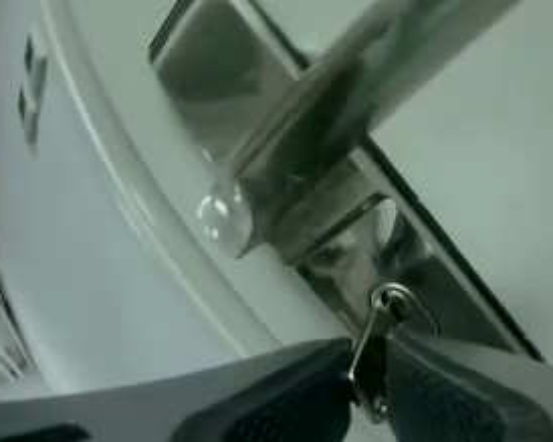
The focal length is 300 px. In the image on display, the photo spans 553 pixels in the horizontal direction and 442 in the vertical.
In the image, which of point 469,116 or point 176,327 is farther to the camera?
point 176,327

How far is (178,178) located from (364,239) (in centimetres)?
12.8

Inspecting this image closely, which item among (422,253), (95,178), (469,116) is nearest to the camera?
(469,116)

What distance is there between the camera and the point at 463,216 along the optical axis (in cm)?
11.1

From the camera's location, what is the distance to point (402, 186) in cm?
12.0

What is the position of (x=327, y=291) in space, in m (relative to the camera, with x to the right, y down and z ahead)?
(0.025, 0.036, 0.153)

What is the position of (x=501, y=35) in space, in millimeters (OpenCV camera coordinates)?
(80, -69, 79)

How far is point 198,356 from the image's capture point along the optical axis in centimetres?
40.5

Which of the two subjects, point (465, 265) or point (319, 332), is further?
point (319, 332)

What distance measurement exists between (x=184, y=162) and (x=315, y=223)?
0.324 ft

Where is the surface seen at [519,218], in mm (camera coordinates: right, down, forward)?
(97, 1, 98)

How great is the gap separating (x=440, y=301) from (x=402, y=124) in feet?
0.276

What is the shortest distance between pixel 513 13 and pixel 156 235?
322 mm

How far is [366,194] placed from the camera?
0.123 metres

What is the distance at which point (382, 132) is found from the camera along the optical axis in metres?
0.118

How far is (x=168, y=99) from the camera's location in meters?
0.180

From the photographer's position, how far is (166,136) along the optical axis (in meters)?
0.194

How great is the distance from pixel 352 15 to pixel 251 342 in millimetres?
269

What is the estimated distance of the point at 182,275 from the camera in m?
0.306

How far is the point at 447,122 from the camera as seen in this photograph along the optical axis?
10.2 centimetres

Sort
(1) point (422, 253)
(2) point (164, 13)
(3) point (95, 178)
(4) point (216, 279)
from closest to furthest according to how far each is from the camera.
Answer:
(1) point (422, 253), (2) point (164, 13), (4) point (216, 279), (3) point (95, 178)

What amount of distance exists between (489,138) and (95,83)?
360 mm

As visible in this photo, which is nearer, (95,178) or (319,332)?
(319,332)
